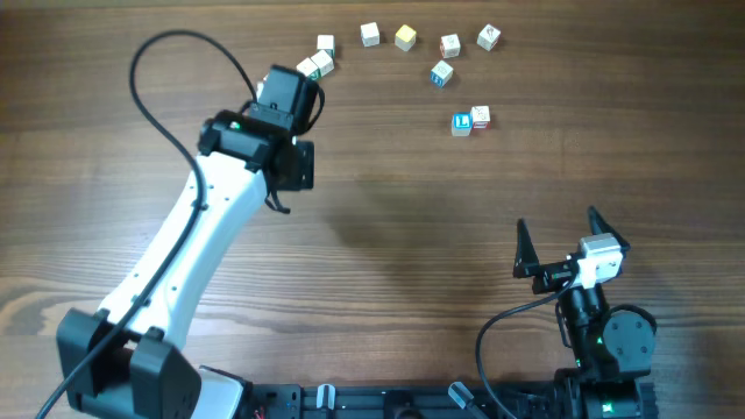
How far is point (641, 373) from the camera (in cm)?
57.4
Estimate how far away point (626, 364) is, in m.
0.572
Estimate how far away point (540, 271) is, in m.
0.690
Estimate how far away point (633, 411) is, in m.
0.622
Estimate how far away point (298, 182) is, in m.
0.698
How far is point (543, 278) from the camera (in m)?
0.681
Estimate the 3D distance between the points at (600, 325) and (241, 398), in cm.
44.8
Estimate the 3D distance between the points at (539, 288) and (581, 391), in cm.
13.5
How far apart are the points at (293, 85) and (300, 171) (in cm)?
15.1
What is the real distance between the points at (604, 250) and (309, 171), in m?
0.412
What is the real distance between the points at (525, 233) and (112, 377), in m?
0.515
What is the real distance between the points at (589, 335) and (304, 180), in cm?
39.9
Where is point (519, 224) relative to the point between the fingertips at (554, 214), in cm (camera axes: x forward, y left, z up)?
-0.4, 5.0, -1.3
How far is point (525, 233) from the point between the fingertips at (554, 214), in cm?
5.9
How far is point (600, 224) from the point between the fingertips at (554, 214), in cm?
6.0
